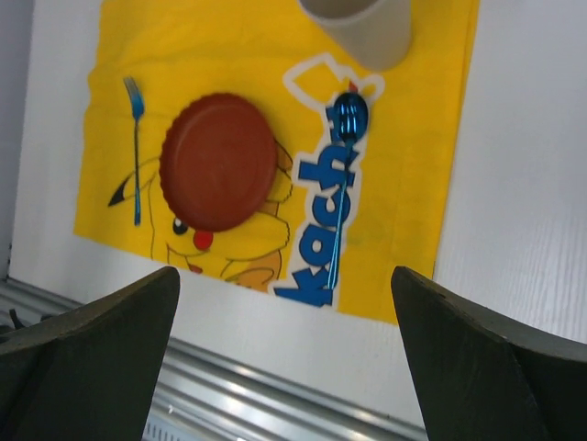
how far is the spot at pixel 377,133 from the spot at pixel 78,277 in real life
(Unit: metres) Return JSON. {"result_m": 0.520}
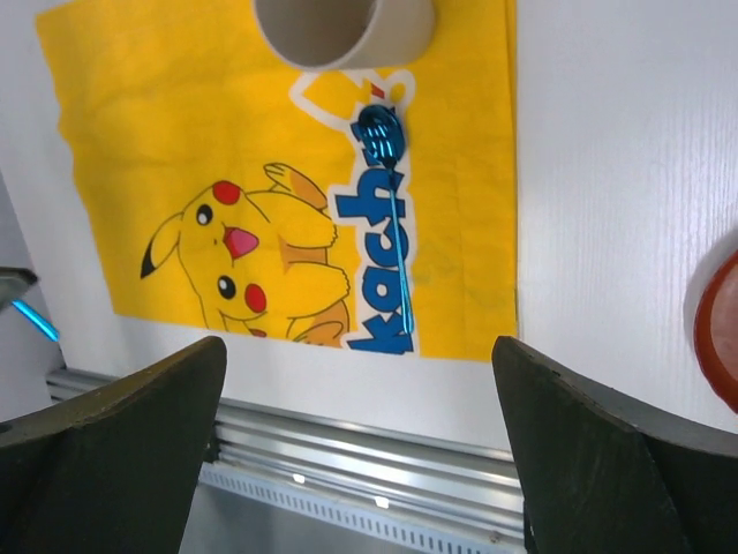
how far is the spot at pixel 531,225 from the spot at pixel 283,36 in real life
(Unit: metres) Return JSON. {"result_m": 0.226}
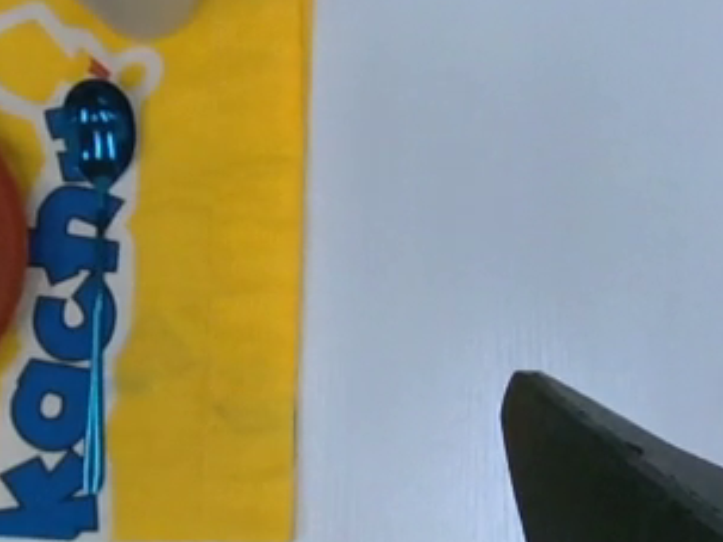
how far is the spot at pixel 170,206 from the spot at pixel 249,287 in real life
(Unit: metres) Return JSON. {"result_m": 0.059}
